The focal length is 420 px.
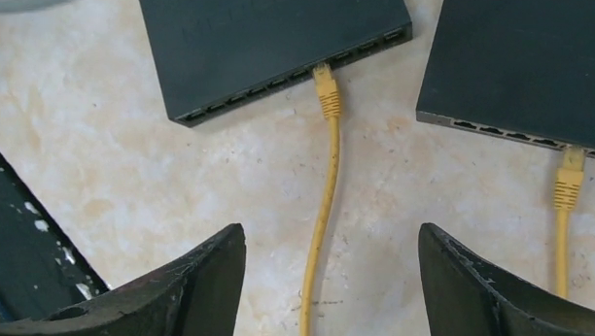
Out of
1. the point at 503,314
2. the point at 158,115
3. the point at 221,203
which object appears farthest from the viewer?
the point at 158,115

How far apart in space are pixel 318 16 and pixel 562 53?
0.137 m

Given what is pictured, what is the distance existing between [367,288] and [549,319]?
0.184 m

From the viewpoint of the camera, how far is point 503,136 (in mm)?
227

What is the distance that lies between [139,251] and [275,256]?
0.315 ft

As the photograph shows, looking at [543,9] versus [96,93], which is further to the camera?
[96,93]

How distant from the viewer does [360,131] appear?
0.259m

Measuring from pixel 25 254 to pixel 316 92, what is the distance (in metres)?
0.236

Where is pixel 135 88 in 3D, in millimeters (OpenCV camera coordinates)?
(-113, -56, 312)

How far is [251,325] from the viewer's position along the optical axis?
262 mm

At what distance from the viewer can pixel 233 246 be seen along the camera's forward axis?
0.131 metres

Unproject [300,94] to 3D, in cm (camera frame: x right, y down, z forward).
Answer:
(0.3, -4.7, 27.4)

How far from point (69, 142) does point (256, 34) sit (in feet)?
0.538

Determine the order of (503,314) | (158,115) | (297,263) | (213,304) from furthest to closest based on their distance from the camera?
(158,115)
(297,263)
(213,304)
(503,314)

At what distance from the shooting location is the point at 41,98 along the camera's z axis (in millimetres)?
335

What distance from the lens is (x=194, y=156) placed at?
0.290 metres

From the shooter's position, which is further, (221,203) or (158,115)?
(158,115)

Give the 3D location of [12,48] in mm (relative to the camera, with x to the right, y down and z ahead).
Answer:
(-220, -93, 350)

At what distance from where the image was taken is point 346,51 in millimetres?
255

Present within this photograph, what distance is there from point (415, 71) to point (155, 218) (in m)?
0.195

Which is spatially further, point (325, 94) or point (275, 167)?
point (275, 167)

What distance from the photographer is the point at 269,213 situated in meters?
0.269

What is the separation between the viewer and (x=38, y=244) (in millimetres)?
314
